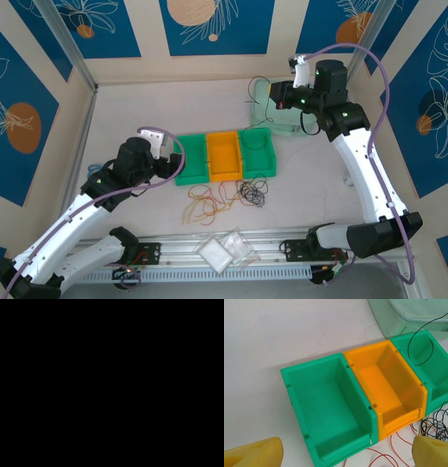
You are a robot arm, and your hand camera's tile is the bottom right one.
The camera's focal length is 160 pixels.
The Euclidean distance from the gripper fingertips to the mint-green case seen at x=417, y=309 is 436 mm.
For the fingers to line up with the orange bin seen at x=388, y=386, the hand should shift 104 mm to the right.
